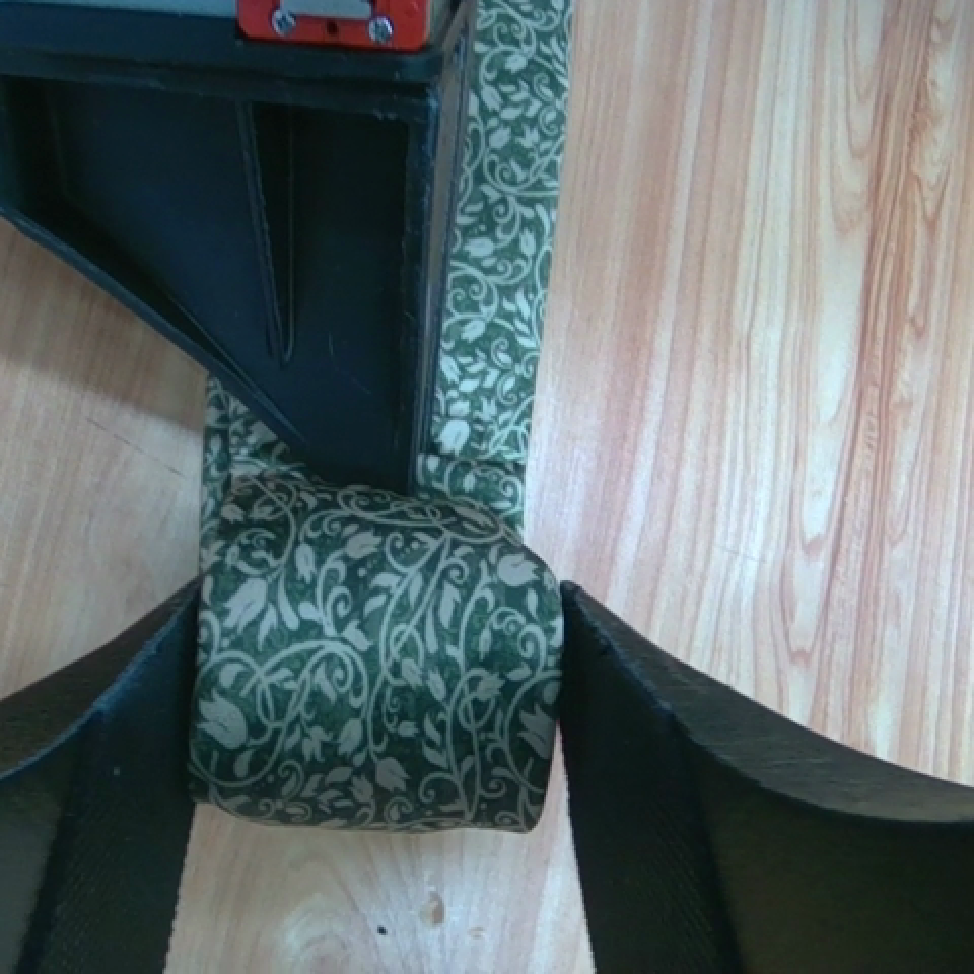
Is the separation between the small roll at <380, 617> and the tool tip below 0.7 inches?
No
